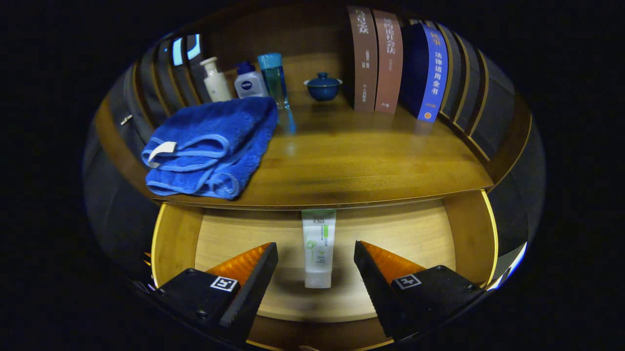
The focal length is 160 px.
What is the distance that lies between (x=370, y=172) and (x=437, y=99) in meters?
0.211

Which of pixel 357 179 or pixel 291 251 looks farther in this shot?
pixel 291 251

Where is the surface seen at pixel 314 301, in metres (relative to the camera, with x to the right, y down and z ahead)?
(-0.001, 0.200, 0.170)

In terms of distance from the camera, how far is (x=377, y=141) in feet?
0.623

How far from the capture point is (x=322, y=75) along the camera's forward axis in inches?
9.17

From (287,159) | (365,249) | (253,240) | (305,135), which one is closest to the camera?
(365,249)

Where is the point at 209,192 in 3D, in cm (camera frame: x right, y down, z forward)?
(-11.5, 1.2, 14.5)

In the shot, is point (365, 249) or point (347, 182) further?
point (347, 182)

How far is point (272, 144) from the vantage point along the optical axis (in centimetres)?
20.2

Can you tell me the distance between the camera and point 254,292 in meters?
0.067

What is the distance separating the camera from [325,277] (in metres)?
0.186

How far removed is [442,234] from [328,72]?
0.468 meters

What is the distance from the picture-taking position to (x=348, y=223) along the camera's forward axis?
0.797 feet

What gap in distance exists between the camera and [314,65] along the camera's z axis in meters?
0.278

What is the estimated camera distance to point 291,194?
148 mm

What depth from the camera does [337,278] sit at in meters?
0.190

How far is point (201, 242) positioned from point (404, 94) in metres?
0.530

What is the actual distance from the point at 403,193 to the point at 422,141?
11.5cm

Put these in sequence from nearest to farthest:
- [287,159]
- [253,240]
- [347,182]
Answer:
[347,182], [287,159], [253,240]

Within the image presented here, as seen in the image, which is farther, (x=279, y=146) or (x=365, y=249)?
(x=279, y=146)

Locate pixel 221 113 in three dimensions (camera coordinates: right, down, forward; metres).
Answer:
(-0.121, -0.102, 0.161)

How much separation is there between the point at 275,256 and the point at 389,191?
128mm

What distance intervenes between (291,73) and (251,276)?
0.432 metres
